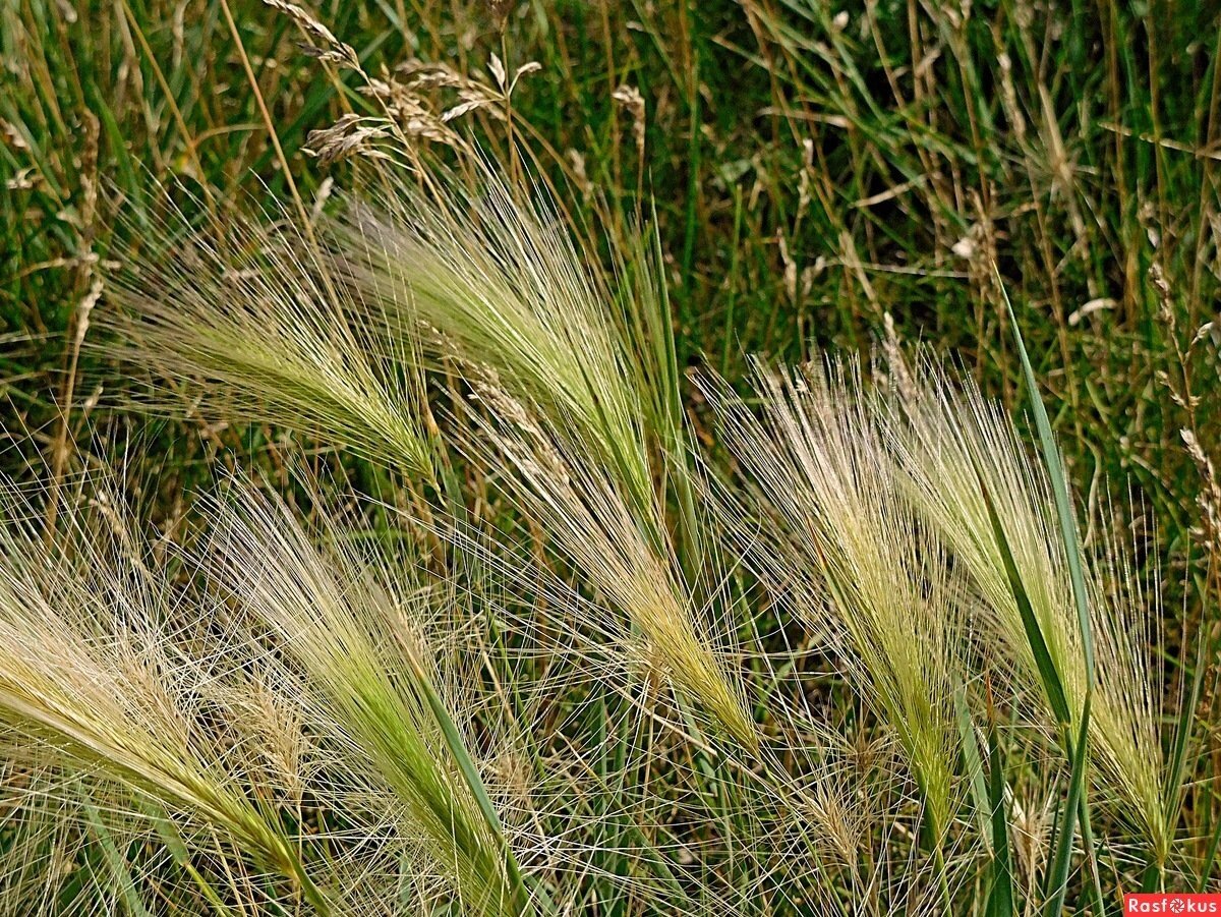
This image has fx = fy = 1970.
At what distance from the camera does the green grass blade located at (1055,489) appear (cm)? No need to be exact.
Answer: 41
